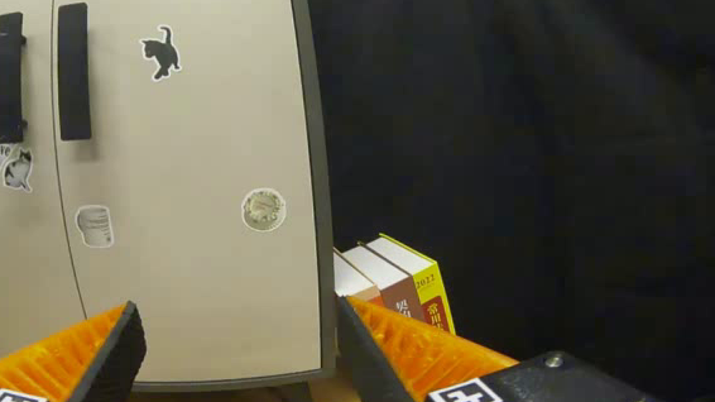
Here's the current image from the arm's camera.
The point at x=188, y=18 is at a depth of 31.1 cm.
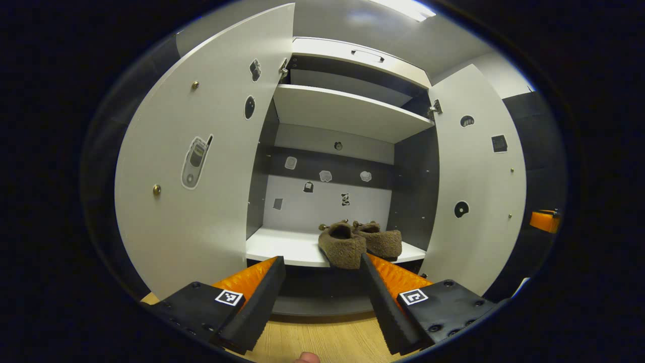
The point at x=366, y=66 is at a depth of 39.2 cm.
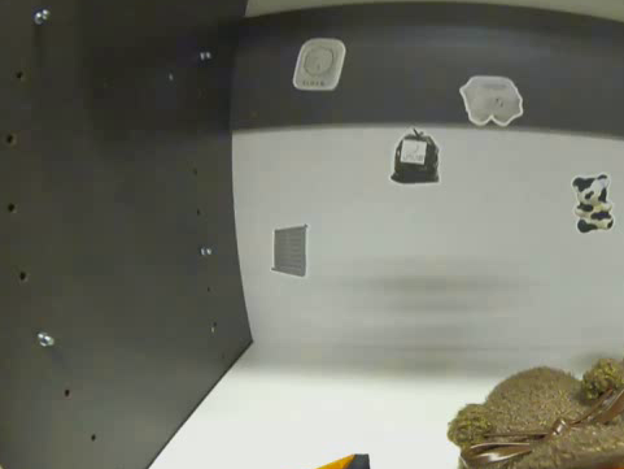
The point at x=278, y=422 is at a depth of 26.6 cm.
